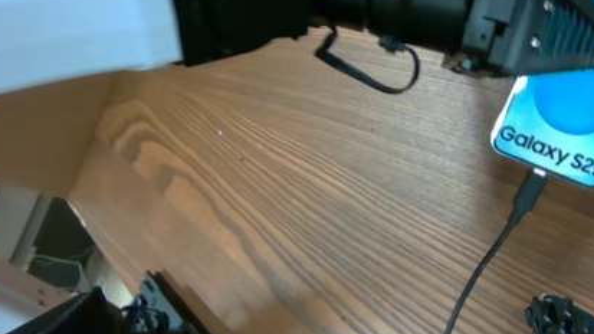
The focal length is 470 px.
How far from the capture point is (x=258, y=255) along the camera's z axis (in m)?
0.505

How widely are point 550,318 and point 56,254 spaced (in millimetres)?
2618

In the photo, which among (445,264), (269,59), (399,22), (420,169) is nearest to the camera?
(399,22)

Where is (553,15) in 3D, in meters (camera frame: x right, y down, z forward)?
(0.138, -0.082, 0.239)

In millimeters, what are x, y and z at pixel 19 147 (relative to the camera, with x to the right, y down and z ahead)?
(-481, -35, 830)

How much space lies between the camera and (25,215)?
220.4 cm

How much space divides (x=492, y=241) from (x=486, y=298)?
41 millimetres

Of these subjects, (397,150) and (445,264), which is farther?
(397,150)

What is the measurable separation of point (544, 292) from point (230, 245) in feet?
1.102

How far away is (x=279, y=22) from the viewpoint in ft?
0.789

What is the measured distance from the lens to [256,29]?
0.780 feet

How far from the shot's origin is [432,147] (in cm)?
38.7

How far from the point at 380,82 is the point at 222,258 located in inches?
10.57

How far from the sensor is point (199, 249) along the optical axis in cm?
57.9

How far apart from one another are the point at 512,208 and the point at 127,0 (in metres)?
0.278

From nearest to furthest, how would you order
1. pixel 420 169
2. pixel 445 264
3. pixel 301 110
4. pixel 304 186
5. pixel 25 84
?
pixel 25 84, pixel 445 264, pixel 420 169, pixel 304 186, pixel 301 110

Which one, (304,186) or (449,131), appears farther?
(304,186)

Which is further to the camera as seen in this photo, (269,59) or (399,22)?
(269,59)

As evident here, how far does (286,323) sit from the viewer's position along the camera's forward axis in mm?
454

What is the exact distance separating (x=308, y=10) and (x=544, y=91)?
0.148 m

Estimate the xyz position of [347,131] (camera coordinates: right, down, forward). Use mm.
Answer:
(50, -35, 457)

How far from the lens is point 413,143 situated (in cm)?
40.1

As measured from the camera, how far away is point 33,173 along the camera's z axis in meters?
0.860
